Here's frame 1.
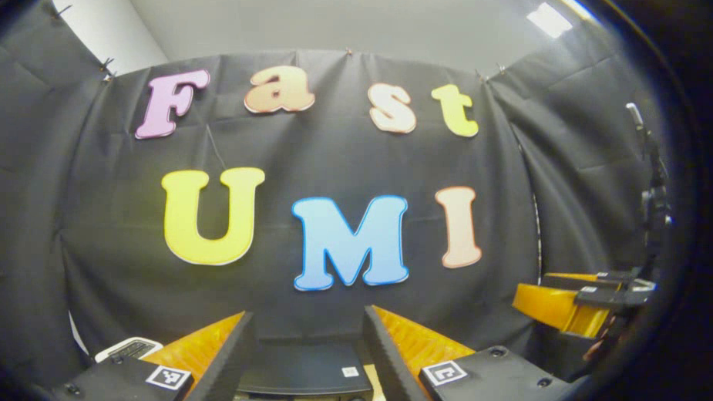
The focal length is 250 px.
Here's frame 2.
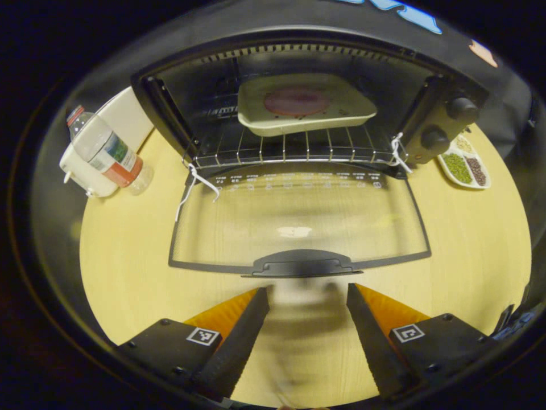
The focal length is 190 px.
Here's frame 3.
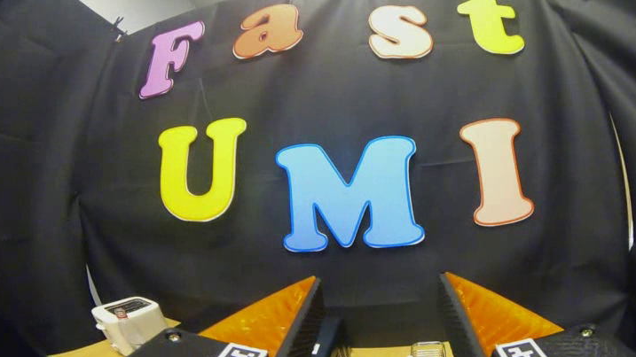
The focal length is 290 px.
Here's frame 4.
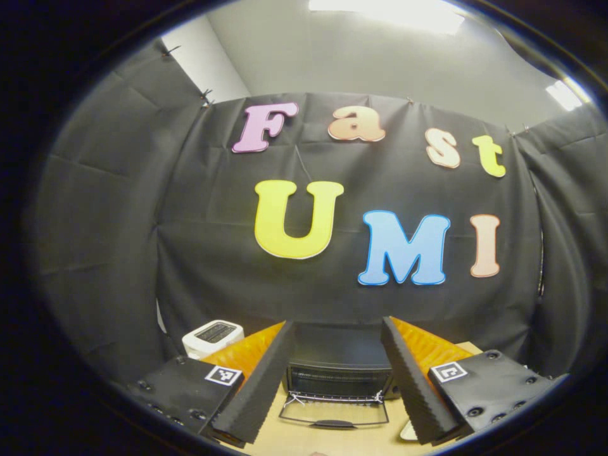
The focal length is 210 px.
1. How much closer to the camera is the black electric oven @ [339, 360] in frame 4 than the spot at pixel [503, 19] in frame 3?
19.4 centimetres
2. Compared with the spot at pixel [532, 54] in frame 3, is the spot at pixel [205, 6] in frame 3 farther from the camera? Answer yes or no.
Yes
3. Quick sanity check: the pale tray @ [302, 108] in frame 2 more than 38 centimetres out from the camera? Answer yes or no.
No
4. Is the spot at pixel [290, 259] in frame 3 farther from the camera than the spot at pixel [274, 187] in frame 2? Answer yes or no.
Yes
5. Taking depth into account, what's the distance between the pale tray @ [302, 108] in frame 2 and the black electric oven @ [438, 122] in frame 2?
About 15.8 centimetres
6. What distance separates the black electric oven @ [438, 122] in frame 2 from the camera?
About 11.0 centimetres
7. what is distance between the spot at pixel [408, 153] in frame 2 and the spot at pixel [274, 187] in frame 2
About 18.0 centimetres
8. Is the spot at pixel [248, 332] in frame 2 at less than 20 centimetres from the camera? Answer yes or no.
Yes
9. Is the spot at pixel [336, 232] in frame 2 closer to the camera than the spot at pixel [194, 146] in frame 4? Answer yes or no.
Yes
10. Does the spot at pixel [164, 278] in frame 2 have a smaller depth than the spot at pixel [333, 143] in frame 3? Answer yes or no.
Yes
